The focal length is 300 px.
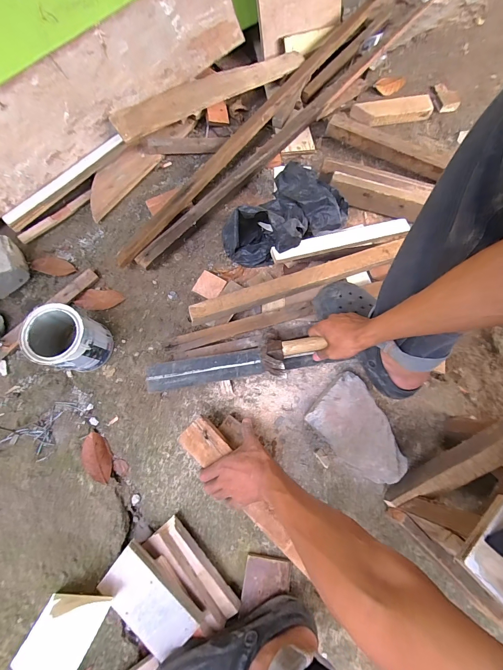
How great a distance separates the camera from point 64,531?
56.8 centimetres

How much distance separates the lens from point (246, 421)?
23.14 inches

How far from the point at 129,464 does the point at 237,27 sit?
107.1 centimetres

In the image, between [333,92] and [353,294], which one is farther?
[333,92]

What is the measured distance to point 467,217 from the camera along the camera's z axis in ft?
1.080

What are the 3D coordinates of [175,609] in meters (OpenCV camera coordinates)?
(-0.122, 0.443, 0.486)

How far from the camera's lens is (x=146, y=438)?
2.001ft

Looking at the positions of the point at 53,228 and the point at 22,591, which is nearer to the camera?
the point at 22,591

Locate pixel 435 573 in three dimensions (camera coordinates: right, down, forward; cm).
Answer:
(35.6, 46.0, 58.1)

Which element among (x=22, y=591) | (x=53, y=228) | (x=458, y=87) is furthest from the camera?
(x=458, y=87)

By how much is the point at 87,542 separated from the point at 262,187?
87.1 centimetres

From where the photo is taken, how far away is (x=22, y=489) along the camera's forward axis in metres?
0.578

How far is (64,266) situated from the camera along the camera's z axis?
0.685 meters

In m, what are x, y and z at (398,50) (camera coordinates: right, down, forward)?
(0.465, -0.901, 0.954)

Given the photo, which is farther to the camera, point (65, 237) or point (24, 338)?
point (65, 237)

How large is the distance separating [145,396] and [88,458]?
0.513 ft

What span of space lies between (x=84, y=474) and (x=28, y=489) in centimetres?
10.8

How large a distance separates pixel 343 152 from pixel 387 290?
22.04 inches

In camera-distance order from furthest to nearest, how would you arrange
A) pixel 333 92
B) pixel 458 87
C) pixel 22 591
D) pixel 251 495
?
pixel 458 87
pixel 333 92
pixel 22 591
pixel 251 495

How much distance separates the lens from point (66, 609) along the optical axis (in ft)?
1.561

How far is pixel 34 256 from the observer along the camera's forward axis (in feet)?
2.283

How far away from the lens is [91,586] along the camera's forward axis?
1.772ft

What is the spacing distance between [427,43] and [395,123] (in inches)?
16.37
